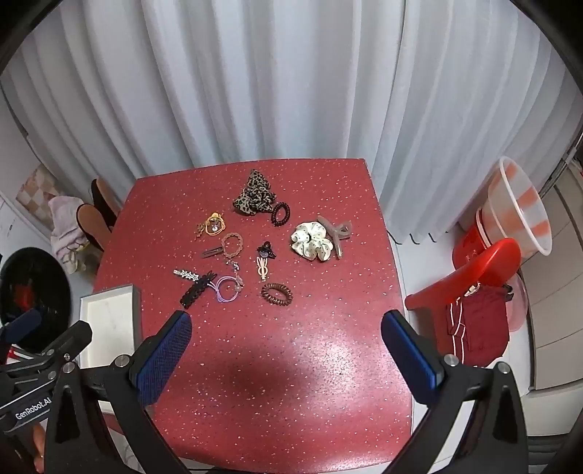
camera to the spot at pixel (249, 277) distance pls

Approx. 17.7 inches

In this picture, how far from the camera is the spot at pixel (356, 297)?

Approx. 16.5 inches

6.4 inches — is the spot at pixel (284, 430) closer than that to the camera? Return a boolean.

False

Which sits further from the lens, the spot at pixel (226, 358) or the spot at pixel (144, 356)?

The spot at pixel (226, 358)

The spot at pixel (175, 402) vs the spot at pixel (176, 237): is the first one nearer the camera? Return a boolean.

True

